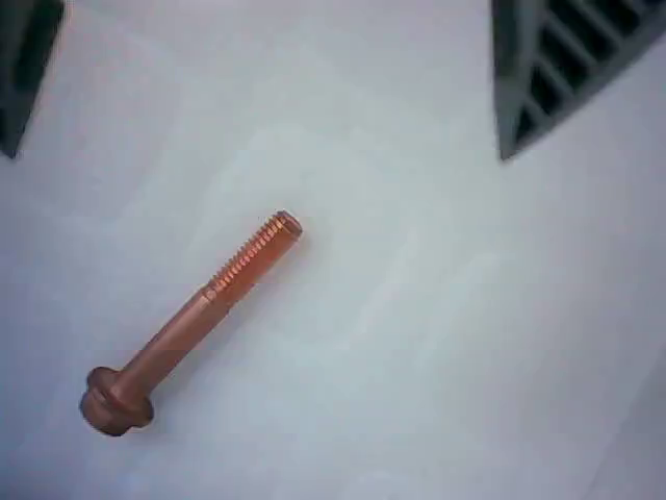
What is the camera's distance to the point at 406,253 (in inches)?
10.46

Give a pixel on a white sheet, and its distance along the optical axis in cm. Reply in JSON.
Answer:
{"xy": [467, 365], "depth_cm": 26.4}

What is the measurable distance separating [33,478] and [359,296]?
0.632ft

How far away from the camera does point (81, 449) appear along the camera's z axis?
245mm

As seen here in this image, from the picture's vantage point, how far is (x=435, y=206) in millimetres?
269

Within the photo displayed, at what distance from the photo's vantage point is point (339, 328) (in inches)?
10.23

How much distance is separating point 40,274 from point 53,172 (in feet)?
0.18

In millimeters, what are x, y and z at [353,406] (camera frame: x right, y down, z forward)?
(17, 88, 257)

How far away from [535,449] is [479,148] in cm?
17.2

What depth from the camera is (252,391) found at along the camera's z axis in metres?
0.25

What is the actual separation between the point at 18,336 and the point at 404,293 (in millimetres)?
205

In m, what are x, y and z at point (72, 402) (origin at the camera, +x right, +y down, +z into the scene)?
(-0.129, 0.082, 0.247)

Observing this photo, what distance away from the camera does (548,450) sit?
0.27 m

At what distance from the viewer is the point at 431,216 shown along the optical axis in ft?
0.88

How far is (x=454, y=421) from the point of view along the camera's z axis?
0.26 m
